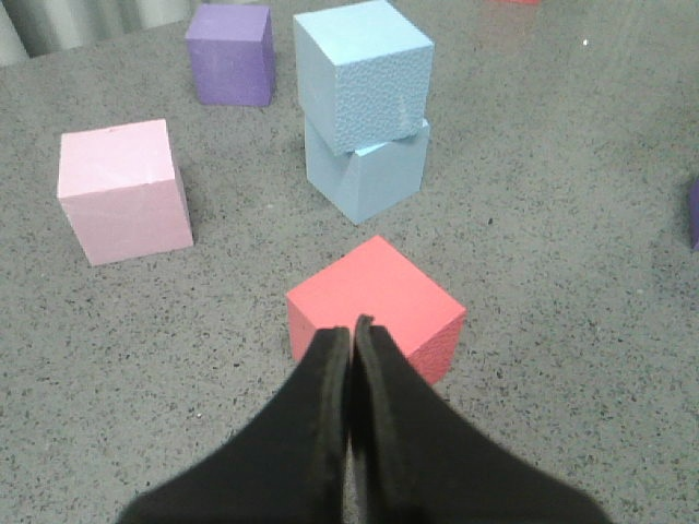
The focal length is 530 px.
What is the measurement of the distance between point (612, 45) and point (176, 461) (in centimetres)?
53.7

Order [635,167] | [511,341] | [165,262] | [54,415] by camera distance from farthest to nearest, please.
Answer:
[635,167]
[165,262]
[511,341]
[54,415]

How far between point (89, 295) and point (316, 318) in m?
0.161

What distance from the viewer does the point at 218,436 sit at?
0.875 feet

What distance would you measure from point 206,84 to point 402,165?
192mm

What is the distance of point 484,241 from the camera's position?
0.357 m

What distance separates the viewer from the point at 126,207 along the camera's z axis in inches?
12.22

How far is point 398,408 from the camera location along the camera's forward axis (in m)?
0.082

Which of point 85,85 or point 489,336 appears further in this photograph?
point 85,85

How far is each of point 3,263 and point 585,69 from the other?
50.1 centimetres

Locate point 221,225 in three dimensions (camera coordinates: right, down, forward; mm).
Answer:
(-87, -8, 362)

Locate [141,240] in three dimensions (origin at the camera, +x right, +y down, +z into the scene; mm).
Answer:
(-129, 2, 332)

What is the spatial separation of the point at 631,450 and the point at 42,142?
0.445 metres

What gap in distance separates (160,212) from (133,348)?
8.0 centimetres

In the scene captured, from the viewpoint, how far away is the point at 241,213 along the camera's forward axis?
0.370 m

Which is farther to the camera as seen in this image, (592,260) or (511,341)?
(592,260)

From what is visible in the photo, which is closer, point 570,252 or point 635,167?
point 570,252

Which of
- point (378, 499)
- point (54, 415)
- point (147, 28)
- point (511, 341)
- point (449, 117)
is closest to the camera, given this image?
point (378, 499)

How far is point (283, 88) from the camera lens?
476 millimetres

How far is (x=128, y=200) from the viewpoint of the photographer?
0.306m

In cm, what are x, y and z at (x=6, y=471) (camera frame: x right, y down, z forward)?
(-16.3, 11.0, 25.4)

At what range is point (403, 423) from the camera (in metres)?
0.077

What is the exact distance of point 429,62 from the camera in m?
0.301
